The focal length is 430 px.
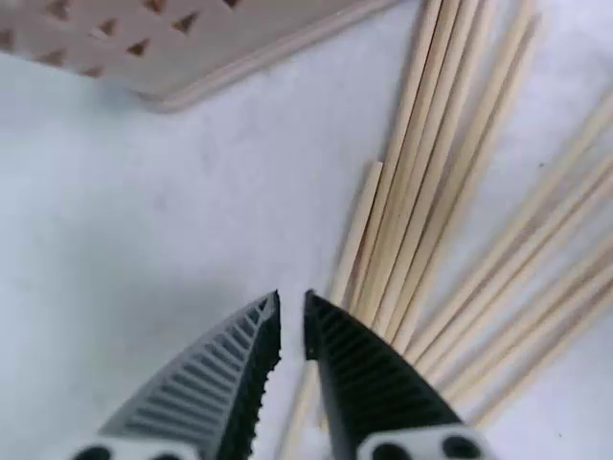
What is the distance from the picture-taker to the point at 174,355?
0.628 feet

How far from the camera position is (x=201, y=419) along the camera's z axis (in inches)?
3.28

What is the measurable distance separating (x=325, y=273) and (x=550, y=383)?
0.320ft

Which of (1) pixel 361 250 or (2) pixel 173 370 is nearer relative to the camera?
(2) pixel 173 370

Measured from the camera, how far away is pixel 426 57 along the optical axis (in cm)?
16.1

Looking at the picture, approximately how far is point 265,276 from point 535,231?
0.107 metres

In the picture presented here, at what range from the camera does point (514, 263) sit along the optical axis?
0.166 m

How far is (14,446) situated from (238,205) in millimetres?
164

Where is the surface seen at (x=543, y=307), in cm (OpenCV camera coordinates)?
(9.1, 2.9, 16.7)

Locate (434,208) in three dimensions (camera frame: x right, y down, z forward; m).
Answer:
(0.049, -0.009, 0.168)

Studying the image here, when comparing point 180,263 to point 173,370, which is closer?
point 173,370

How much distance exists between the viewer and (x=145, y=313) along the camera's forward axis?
191 mm

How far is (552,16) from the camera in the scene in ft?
0.508

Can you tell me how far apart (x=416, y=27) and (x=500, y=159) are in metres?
0.059

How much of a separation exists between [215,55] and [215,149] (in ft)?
0.124

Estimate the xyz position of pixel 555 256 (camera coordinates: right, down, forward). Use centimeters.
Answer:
(9.4, 0.9, 16.4)

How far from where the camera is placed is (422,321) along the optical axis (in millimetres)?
174

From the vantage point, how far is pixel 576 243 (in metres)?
0.163

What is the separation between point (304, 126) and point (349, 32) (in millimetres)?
38

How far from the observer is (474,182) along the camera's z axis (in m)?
0.165
